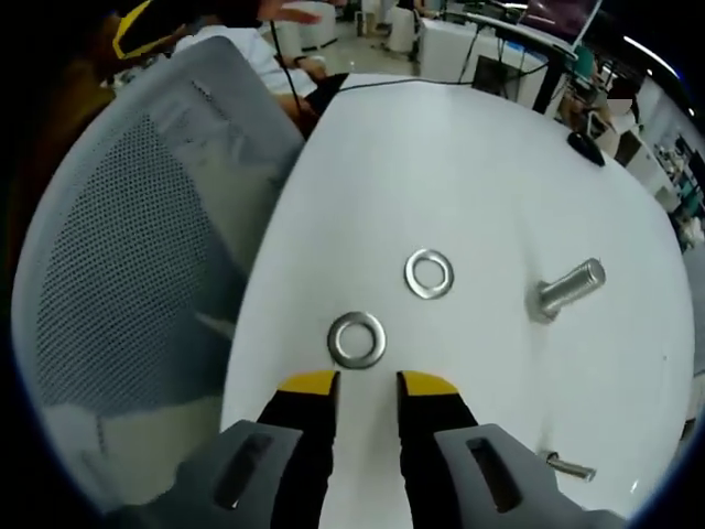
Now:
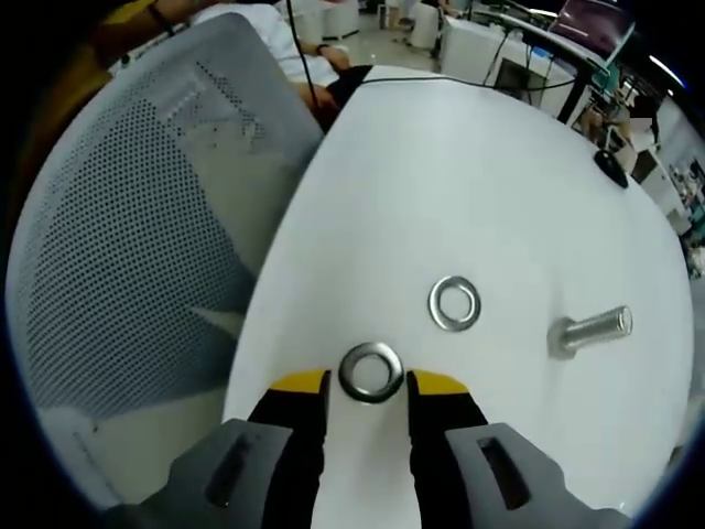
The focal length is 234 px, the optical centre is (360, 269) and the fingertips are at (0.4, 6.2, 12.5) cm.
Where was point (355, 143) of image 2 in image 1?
[333, 145]
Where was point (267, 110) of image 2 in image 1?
[252, 121]
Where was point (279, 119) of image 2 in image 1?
[263, 129]
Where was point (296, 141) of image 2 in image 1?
[280, 148]
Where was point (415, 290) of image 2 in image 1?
[392, 264]
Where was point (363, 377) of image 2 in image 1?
[348, 344]
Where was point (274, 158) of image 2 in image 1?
[261, 164]
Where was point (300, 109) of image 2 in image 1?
[282, 119]
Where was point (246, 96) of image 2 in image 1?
[234, 110]
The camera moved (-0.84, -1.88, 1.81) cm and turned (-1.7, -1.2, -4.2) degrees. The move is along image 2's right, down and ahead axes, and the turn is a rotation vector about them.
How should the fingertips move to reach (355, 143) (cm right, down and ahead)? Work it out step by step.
Same point in image 1: (333, 145)
Lens distortion: too large to triangulate
Depth by eye ≈ 19.1 cm
Right of the camera ≈ -0.5 cm
Down from the camera ≈ -11.4 cm
From the fingertips = (right, down, depth) - fingertips = (-0.5, -11.4, 19.1) - (0.4, 6.2, 12.5) = (-0.9, -17.6, 6.6) cm
Would closing now pinch that exact spot? no
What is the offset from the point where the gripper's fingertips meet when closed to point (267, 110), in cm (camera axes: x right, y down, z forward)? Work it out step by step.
Same point in image 1: (252, 121)
Lens distortion: too large to triangulate
Depth by eye ≈ 15.1 cm
Right of the camera ≈ -7.8 cm
Down from the camera ≈ -13.3 cm
From the fingertips = (right, down, depth) - fingertips = (-7.8, -13.3, 15.1) - (0.4, 6.2, 12.5) = (-8.2, -19.5, 2.6) cm
Would closing now pinch that exact spot? no
